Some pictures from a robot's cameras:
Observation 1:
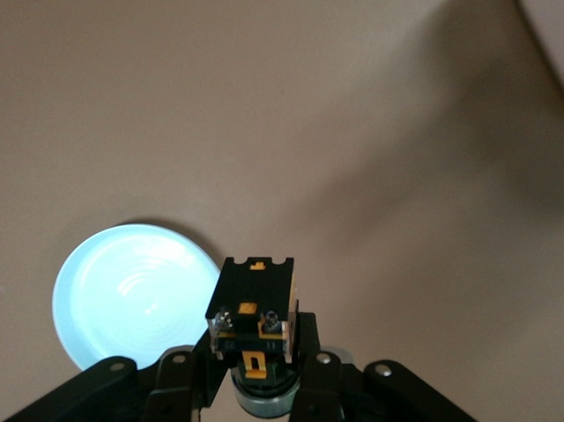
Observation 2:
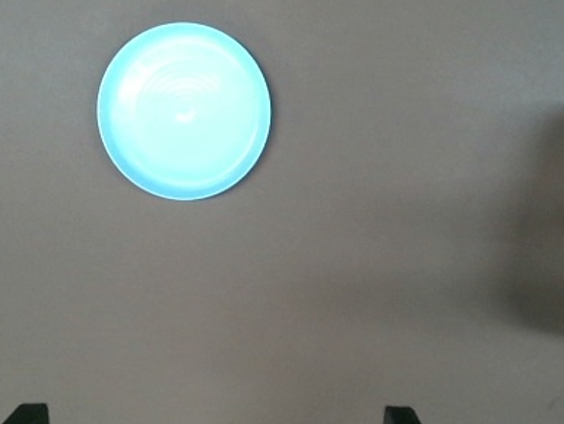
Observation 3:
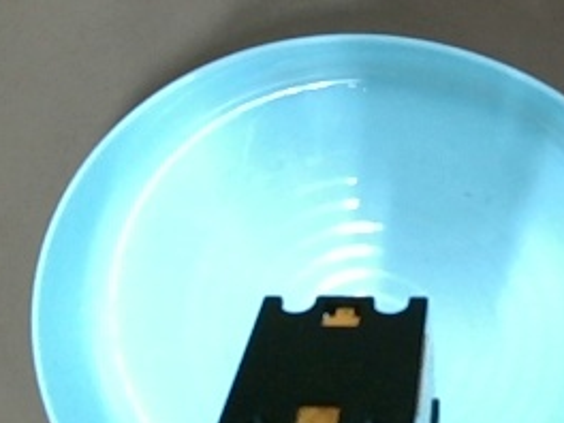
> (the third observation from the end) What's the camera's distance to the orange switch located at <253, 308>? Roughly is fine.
The depth at the orange switch located at <253, 308> is 12 cm.
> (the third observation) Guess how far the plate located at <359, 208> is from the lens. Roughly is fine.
The camera is separated from the plate located at <359, 208> by 22 cm.
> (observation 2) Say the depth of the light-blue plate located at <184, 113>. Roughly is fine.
The image puts the light-blue plate located at <184, 113> at a depth of 61 cm.
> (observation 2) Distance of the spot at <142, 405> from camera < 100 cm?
yes
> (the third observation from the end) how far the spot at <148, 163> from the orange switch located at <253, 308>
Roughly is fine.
The orange switch located at <253, 308> lies at a distance from the spot at <148, 163> of about 27 cm.
